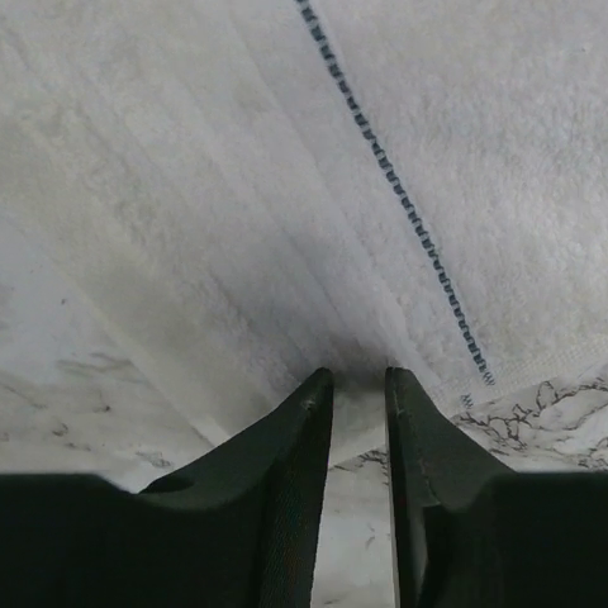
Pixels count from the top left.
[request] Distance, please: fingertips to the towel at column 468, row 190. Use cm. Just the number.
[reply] 6
